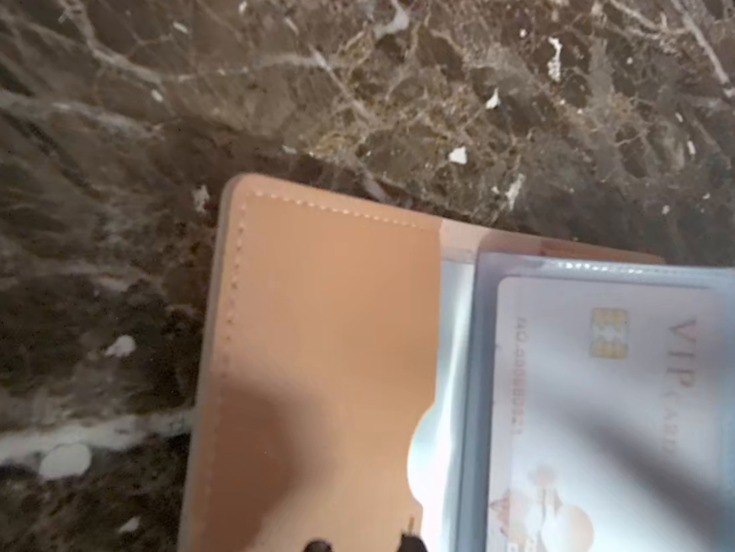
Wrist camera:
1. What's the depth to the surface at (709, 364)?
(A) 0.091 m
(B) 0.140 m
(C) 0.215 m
B
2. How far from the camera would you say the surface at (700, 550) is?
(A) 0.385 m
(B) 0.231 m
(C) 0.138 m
C
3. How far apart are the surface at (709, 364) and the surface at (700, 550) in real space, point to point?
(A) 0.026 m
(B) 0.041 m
B
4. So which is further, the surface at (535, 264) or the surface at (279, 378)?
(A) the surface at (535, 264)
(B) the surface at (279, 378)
A
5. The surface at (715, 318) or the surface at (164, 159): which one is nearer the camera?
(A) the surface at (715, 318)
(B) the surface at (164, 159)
B
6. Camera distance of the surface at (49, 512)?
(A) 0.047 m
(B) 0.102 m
B
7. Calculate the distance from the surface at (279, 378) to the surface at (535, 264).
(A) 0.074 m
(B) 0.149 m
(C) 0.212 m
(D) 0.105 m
A
